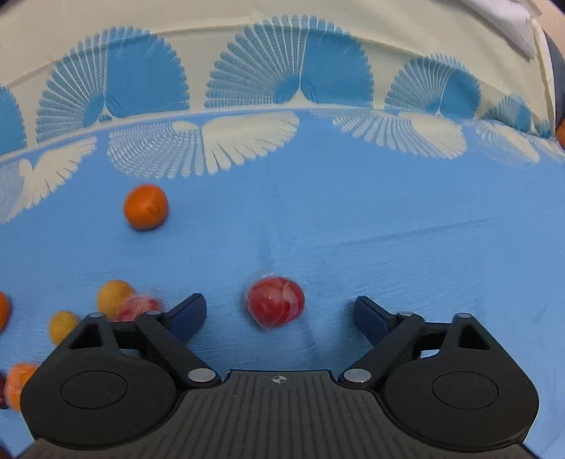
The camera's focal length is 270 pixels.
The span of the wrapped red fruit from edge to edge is 0.031 m.
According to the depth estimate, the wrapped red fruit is 0.138 m from the camera.
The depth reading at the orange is 0.183 m.
